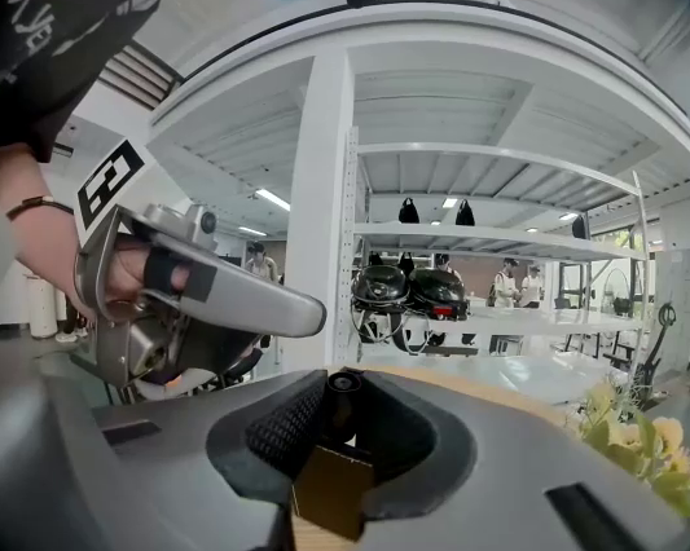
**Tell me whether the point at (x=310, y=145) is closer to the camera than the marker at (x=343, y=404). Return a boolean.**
false

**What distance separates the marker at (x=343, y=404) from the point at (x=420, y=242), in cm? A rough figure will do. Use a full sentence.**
The distance of the marker at (x=343, y=404) from the point at (x=420, y=242) is about 118 cm.

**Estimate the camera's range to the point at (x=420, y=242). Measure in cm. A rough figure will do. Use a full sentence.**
The distance from the camera to the point at (x=420, y=242) is 114 cm.

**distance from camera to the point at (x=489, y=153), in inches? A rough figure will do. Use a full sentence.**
The point at (x=489, y=153) is at a depth of 29 in.

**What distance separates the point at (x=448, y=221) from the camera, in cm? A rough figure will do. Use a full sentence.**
The range from the camera to the point at (x=448, y=221) is 411 cm.

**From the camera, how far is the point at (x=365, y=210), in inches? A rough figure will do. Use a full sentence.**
The camera is separated from the point at (x=365, y=210) by 57 in.

